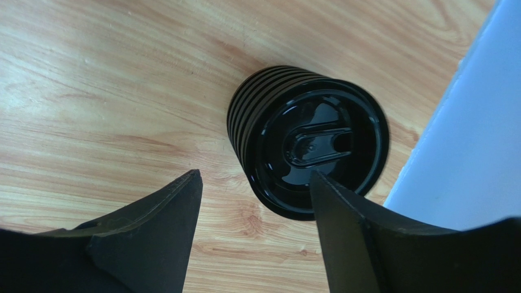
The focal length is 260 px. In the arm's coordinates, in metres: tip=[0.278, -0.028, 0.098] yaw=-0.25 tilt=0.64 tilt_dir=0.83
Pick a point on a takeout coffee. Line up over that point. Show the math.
Takeout coffee: at (309, 153)
Spot straight below the gripper: (253, 172)
Offset right in the image ≈ 0.041 m
Offset up in the image ≈ 0.004 m
Image right, in the arm's axes = (cos(yaw), sin(yaw)) = (cos(-0.25), sin(-0.25)) = (0.969, -0.247)
Image up, in the arm's axes = (-sin(yaw), cos(yaw)) = (0.247, 0.969)
Move = offset right * image right + offset up * image up = 0.041 * (0.969, -0.247) + 0.004 * (0.247, 0.969) = (0.041, -0.006) m
New position = tip + move = (0.278, -0.028) + (0.041, -0.006) = (0.319, -0.034) m
Distance to move = sqrt(0.041^2 + (-0.006)^2) = 0.041 m
Already lined up (within 0.02 m)? 0.041 >= 0.02, so no
